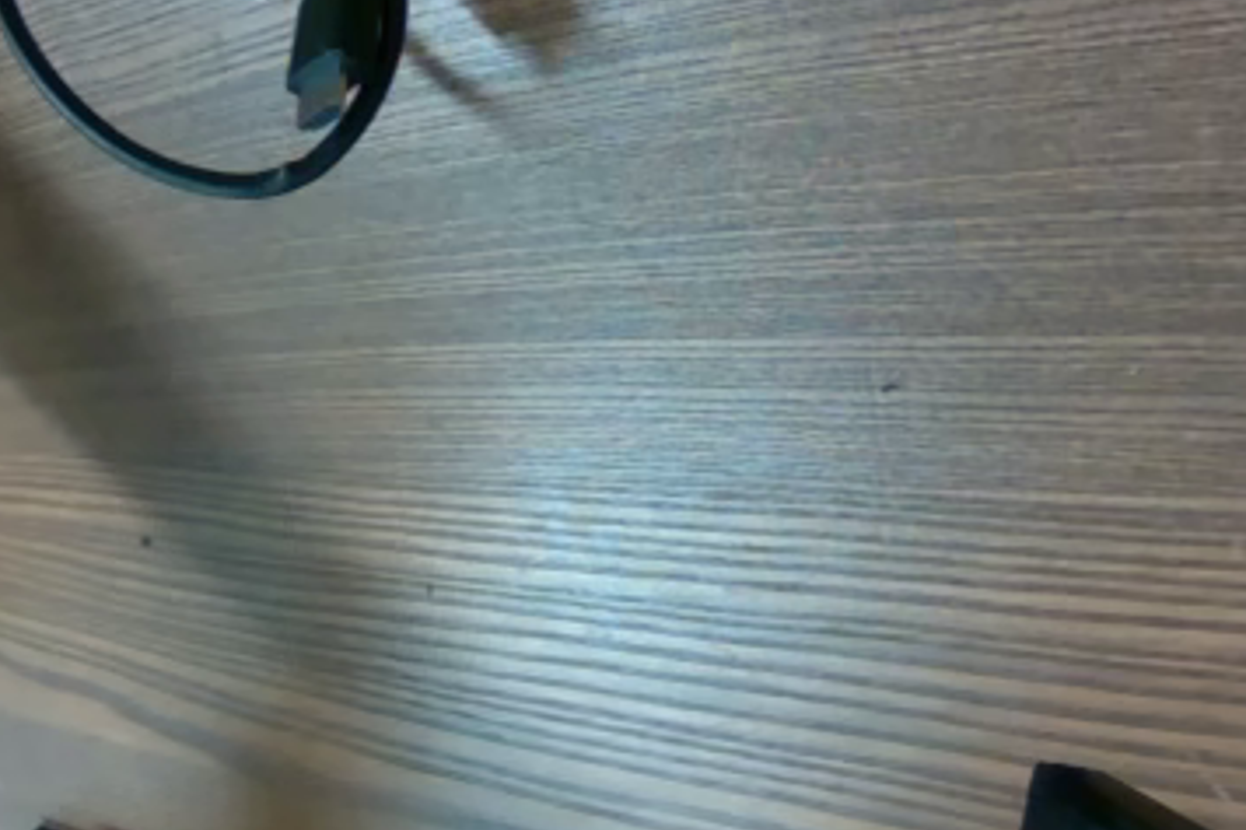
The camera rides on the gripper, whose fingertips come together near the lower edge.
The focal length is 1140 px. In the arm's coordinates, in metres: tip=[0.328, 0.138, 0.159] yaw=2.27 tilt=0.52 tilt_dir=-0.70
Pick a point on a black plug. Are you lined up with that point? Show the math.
Black plug: pixel (341, 8)
Spot straight below the gripper: (927, 216)
Gap right in the picture ≈ -0.113 m
Gap up in the picture ≈ 0.034 m
Picture right, in the arm's axes = (cos(yaw), sin(yaw)) = (cos(2.27), sin(2.27)) = (-0.644, 0.765)
Picture up, in the arm's axes = (-sin(yaw), cos(yaw)) = (-0.765, -0.644)
Move = gap right × picture right + gap up × picture up = -0.113 × (-0.644, 0.765) + 0.034 × (-0.765, -0.644) = (0.047, -0.108) m
New position = tip + move = (0.328, 0.138) + (0.047, -0.108) = (0.375, 0.030) m
Distance to move = √(0.047² + (-0.108)²) = 0.118 m
Lined up (within 0.02 m)? 0.118 ≥ 0.02, so no
